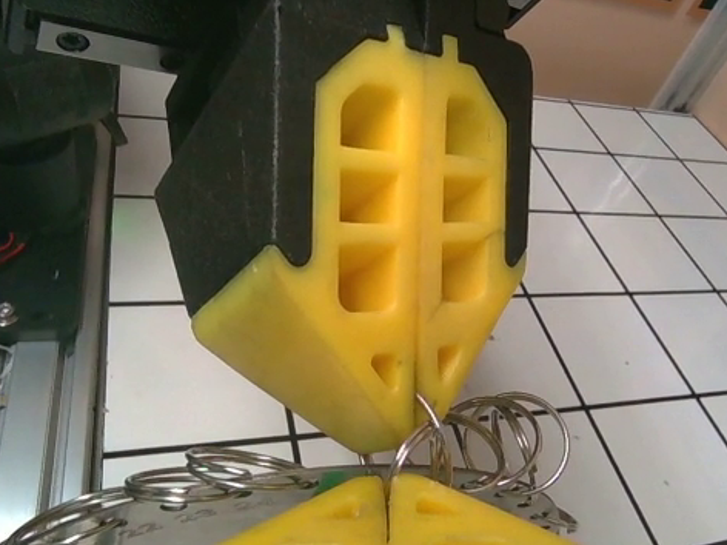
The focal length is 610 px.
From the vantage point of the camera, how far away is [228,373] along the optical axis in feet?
1.17

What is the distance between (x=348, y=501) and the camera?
8.1cm

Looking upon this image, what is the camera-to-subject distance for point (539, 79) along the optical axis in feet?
2.54

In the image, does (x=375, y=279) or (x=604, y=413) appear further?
(x=604, y=413)

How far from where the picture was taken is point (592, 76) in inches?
31.35

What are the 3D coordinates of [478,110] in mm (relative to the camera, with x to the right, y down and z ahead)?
(20, -28, 106)

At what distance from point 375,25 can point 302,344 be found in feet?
0.16

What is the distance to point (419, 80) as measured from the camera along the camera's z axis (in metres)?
0.10

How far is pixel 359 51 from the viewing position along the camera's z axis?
0.297 ft

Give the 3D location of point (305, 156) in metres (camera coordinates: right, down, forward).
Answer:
(-0.008, -0.016, 0.084)

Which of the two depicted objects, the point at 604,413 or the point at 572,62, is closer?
the point at 604,413

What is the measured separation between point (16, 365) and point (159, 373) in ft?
0.24

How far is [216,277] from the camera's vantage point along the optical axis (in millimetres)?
96

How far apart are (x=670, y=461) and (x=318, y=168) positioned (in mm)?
395

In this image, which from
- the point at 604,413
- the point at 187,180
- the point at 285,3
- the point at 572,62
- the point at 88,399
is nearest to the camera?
the point at 285,3

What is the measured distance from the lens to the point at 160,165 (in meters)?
0.47

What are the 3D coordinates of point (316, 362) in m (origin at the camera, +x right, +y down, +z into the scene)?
(-0.007, 0.014, 0.092)

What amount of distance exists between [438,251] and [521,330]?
0.36 metres

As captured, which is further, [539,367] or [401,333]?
[539,367]

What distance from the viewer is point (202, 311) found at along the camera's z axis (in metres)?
0.10

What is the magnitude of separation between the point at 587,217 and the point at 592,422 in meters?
0.23

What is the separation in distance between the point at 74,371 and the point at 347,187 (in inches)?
11.62

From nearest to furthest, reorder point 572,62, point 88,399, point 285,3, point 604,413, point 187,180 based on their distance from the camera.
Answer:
point 285,3 < point 187,180 < point 88,399 < point 604,413 < point 572,62
